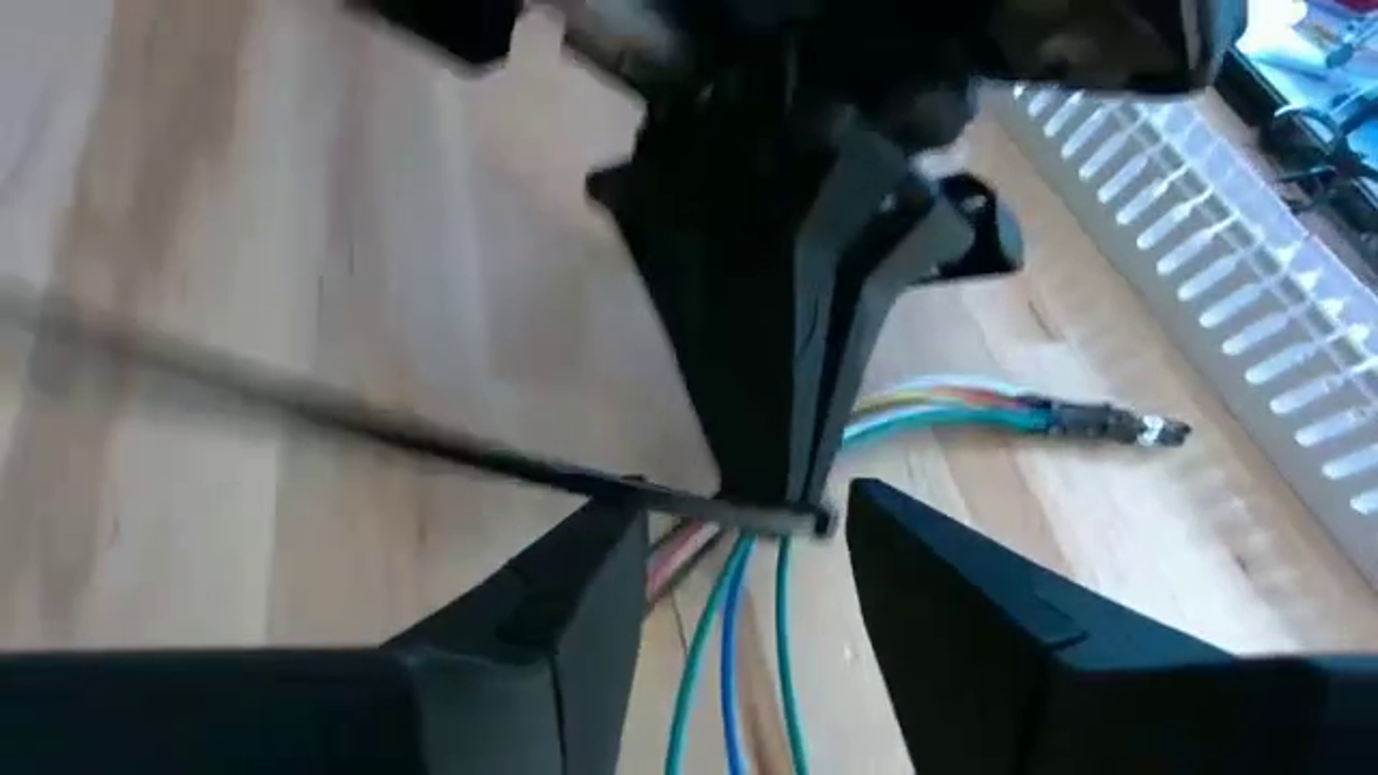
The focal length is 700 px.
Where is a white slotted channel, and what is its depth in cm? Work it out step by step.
Location: (1264, 311)
Edges: (1177, 342), (1310, 235)
Size in the image = √((1310 − 1177)² + (342 − 235)²) = 171 px
Real size ≈ 6.9 cm
Depth = focal length × real size ÷ size in the image = 700 × 6.9 ÷ 171 = 28.2 cm
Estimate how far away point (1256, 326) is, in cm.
27.0
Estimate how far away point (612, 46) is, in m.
0.122
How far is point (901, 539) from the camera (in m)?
0.086
